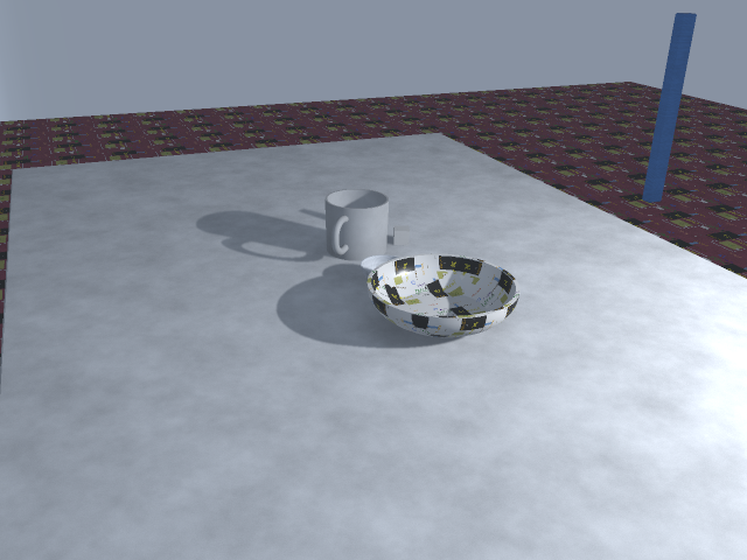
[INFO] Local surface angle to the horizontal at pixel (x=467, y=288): 36°
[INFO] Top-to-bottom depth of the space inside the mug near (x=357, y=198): 2.9 inches
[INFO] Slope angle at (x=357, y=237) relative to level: 88°
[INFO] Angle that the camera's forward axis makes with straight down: 65°
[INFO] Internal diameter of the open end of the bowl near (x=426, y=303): 6.6 inches
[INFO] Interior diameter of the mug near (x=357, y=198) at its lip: 3.3 inches
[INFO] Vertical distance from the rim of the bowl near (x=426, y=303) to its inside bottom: 1.5 inches
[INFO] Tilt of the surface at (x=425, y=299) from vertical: 90°
